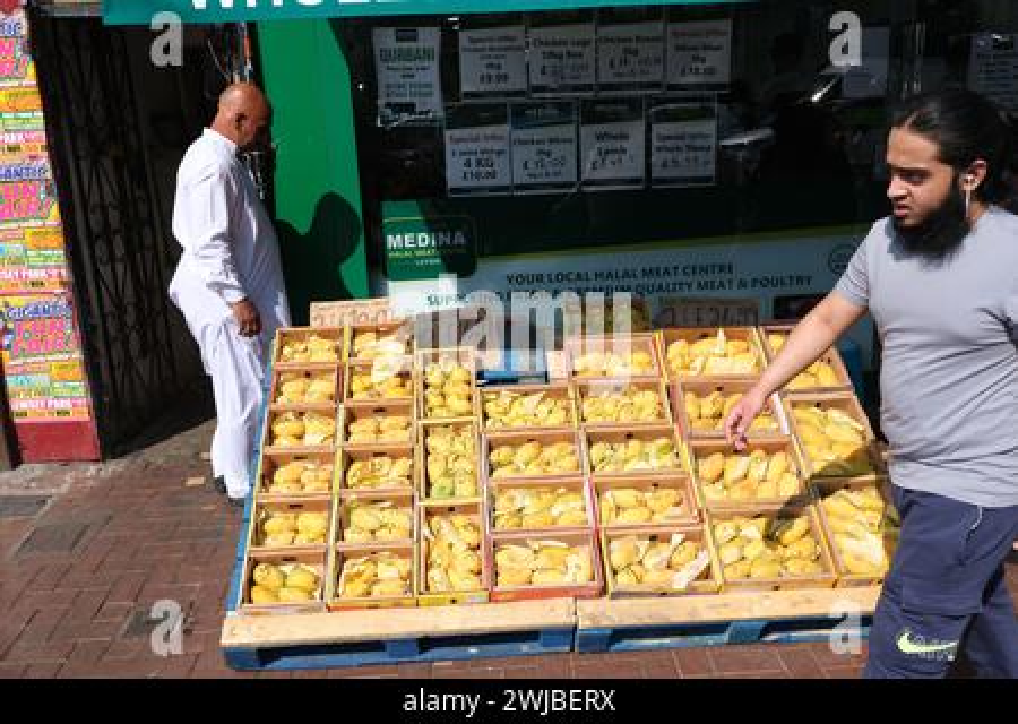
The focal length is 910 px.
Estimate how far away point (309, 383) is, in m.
4.47
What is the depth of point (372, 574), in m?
3.66
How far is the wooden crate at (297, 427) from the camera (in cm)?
425.6
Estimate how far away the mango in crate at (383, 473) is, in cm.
411.3
